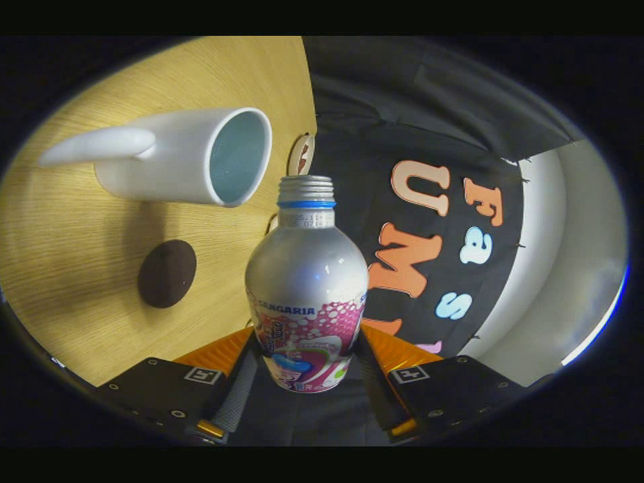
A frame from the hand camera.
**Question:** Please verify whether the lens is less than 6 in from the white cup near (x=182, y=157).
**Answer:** Yes

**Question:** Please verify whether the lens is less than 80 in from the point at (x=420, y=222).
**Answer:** Yes

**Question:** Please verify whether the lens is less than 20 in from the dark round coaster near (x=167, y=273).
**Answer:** Yes

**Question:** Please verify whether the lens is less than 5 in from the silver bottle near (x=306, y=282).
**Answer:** Yes

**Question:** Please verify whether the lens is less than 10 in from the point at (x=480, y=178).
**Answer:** No

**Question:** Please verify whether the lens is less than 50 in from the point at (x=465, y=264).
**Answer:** Yes

